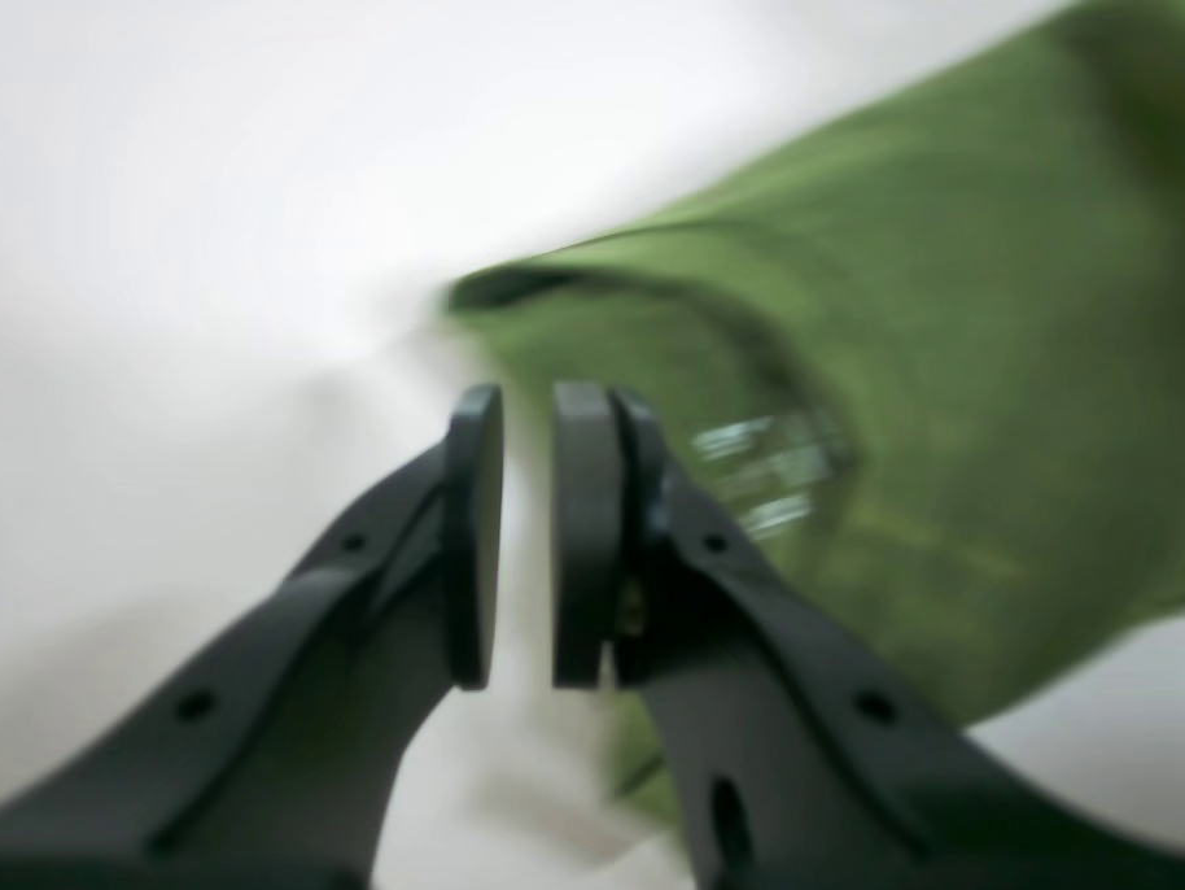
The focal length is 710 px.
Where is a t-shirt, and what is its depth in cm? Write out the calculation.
Pixel: (1063, 323)
Endpoints: (834, 123), (1076, 663)
Apparent size = sqrt((1076 - 834)^2 + (663 - 123)^2) = 592 px
Actual size ≈ 17.7 cm
Distance = focal length * actual size / apparent size = 710 * 17.7 / 592 = 21.2 cm
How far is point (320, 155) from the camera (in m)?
0.243
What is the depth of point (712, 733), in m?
0.082
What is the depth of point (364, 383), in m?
0.236
